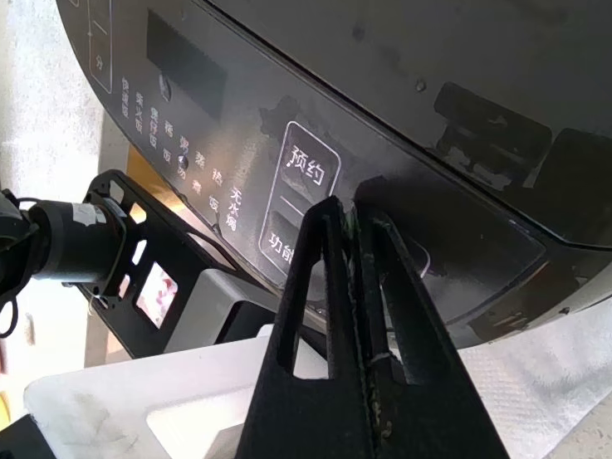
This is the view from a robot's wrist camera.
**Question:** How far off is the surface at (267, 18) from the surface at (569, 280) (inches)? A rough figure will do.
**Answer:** Approximately 4 in.

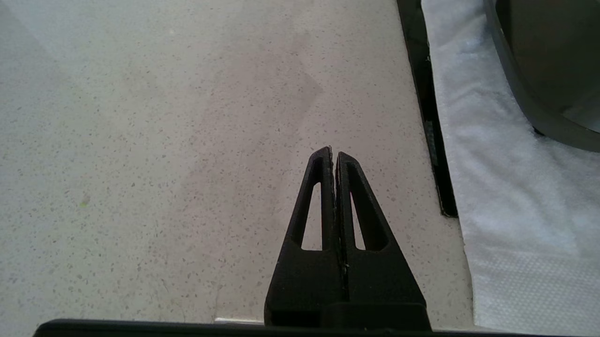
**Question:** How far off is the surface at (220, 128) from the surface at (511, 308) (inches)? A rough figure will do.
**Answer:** Approximately 13 in.

